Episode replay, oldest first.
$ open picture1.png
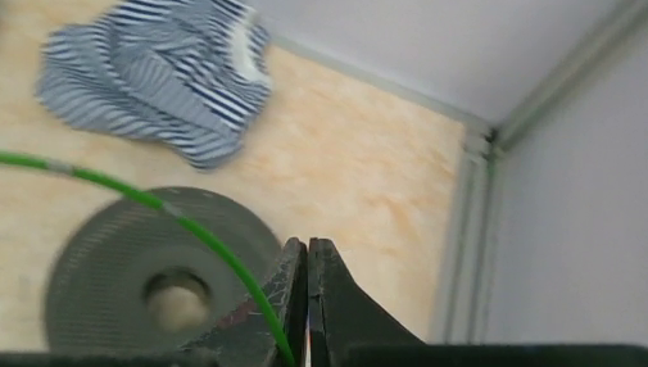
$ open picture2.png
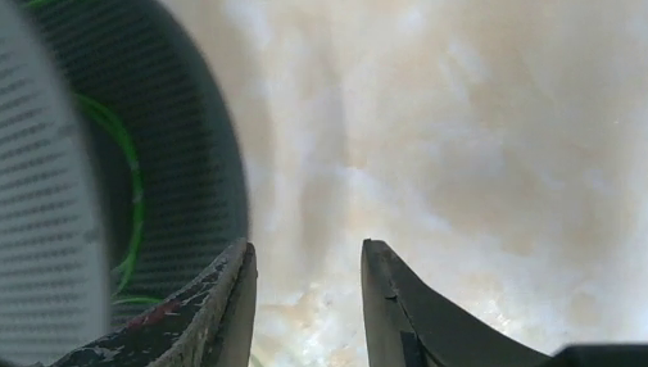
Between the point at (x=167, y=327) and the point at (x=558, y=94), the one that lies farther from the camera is the point at (x=558, y=94).
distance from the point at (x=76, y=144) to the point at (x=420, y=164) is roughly 10 cm
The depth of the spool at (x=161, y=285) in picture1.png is 46 cm.
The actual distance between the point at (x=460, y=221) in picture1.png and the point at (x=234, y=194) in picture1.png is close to 26 cm.
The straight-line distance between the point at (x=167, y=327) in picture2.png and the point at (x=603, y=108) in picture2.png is 12 cm.
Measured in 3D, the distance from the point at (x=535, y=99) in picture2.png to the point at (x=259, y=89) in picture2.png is 9 cm.
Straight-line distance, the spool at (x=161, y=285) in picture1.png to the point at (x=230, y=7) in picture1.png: 37 cm.
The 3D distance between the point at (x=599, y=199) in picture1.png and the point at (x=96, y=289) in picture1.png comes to 44 cm.
